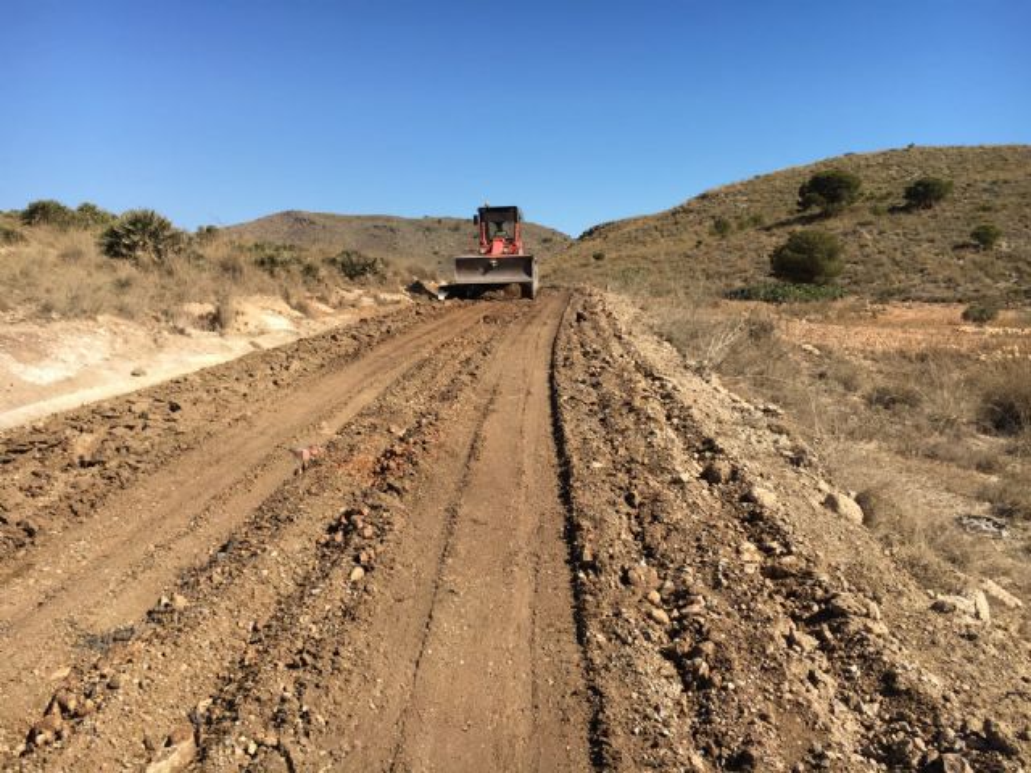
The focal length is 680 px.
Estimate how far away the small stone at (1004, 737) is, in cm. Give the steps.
Endpoints: (985, 719), (1013, 756)
True size ≈ 21.0 cm
Size in the image = √((1013 − 985)² + (756 − 719)²) = 46 px
Depth = focal length × true size / size in the image = 680 × 21.0 / 46 = 310.4 cm
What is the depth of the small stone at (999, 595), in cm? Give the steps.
Endpoints: (982, 582), (1021, 607)
True size ≈ 36.4 cm
Size in the image = √((1021 − 982)² + (607 − 582)²) = 46 px
Depth = focal length × true size / size in the image = 680 × 36.4 / 46 = 538.1 cm
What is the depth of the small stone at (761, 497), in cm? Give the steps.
Endpoints: (746, 490), (775, 505)
True size ≈ 27.3 cm
Size in the image = √((775 − 746)² + (505 − 490)²) = 33 px
Depth = focal length × true size / size in the image = 680 × 27.3 / 33 = 562.5 cm
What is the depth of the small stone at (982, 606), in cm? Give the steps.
Endpoints: (979, 590), (984, 623)
True size ≈ 23.3 cm
Size in the image = √((984 − 979)² + (623 − 590)²) = 33 px
Depth = focal length × true size / size in the image = 680 × 23.3 / 33 = 480.1 cm
